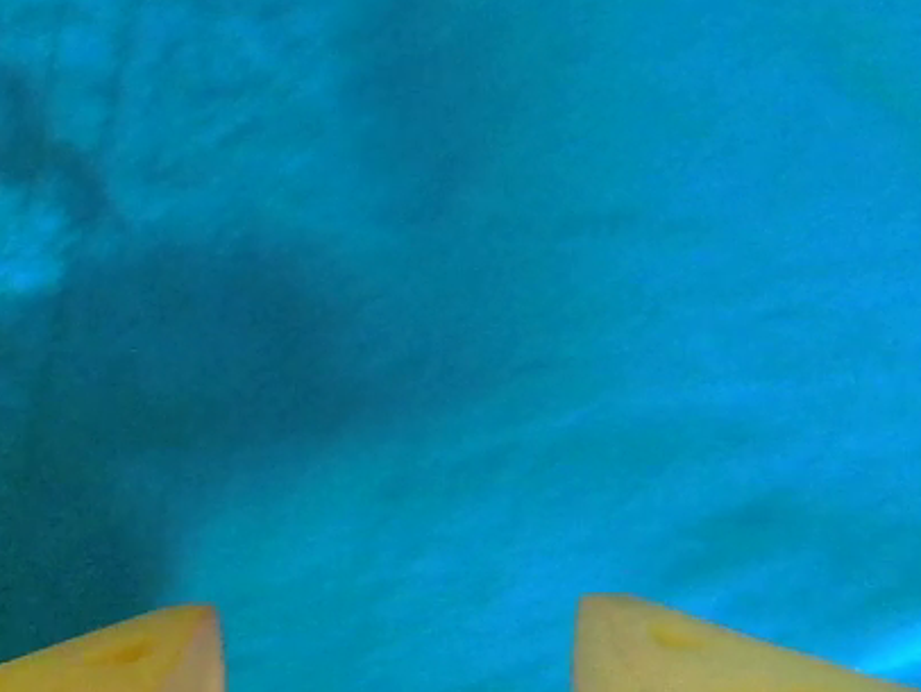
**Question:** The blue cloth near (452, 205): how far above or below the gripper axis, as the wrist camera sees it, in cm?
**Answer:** Approximately 3.6 cm up.

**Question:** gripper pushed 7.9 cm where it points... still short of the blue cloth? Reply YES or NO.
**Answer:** NO

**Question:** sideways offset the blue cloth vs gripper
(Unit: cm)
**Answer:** 0.7 cm right or so.

